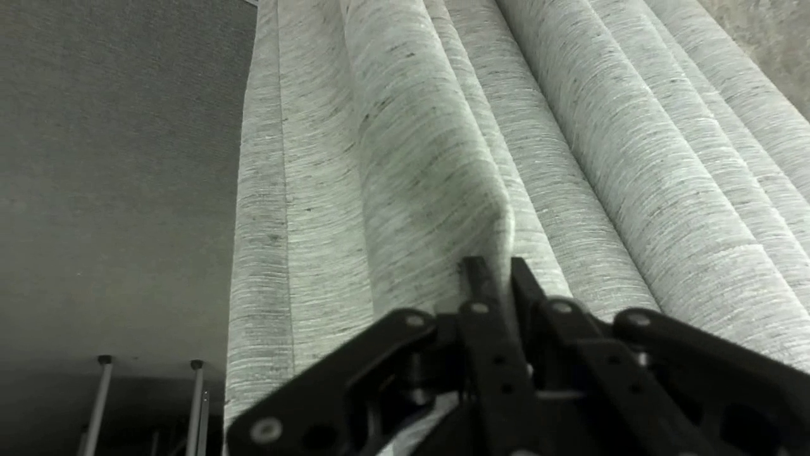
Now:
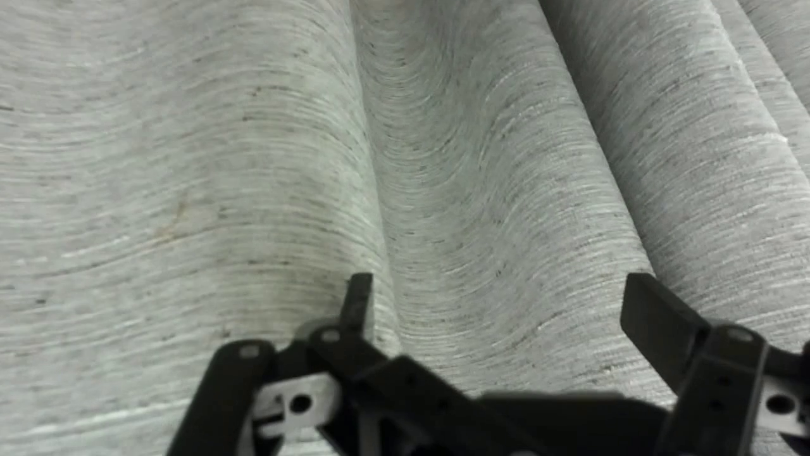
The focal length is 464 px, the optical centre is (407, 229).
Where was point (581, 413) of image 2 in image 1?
on the gripper
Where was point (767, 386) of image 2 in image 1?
on the gripper
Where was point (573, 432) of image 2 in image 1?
on the gripper
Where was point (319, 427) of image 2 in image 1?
on the gripper
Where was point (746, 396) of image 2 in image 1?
on the gripper
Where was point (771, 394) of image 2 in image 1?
on the gripper
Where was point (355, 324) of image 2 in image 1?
on the gripper
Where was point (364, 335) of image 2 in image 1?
on the gripper
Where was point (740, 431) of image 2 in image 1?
on the gripper
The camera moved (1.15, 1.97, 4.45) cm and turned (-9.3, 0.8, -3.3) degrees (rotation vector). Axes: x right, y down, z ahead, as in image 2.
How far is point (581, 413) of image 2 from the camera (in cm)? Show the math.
Same point in image 1: it moves with the camera, so can't triangulate
Depth ≈ 9.1 cm
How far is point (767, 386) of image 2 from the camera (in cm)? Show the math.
Same point in image 1: it moves with the camera, so can't triangulate
Depth ≈ 11.1 cm
